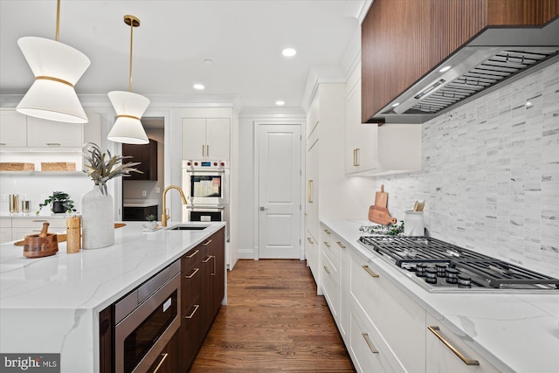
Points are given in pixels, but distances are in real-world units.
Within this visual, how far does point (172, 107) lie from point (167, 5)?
7.63ft

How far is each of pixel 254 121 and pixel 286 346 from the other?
3.64 meters

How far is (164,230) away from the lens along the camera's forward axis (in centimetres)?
243

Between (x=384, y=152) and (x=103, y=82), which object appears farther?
(x=103, y=82)

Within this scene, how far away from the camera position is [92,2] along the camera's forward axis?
2088mm

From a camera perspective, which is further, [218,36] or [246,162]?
[246,162]

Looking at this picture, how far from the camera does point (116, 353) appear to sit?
949 mm

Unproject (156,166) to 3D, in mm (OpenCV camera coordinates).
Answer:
(-2529, -414, 5723)

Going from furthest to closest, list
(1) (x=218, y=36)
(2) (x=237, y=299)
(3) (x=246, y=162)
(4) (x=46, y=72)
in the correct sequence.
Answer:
(3) (x=246, y=162) > (2) (x=237, y=299) > (1) (x=218, y=36) > (4) (x=46, y=72)

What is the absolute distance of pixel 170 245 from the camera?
178cm

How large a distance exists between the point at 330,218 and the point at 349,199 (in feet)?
1.04

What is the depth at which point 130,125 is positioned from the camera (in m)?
2.26

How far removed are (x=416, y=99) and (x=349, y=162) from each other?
150 centimetres

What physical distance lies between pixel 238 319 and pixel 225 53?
2.69 metres

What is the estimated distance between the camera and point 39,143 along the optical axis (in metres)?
3.97

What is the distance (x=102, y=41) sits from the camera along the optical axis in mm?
2662

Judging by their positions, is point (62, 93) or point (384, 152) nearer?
point (62, 93)

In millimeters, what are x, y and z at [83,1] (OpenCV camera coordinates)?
(-1465, -1383, 2074)

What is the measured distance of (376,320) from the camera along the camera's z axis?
4.59ft

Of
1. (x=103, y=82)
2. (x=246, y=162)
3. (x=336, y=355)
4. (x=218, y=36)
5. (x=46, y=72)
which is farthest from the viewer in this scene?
(x=246, y=162)

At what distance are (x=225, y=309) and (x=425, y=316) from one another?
2.36 m

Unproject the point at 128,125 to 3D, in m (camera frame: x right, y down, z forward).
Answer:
(-1.22, -0.50, 2.26)

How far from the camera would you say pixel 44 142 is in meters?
3.97
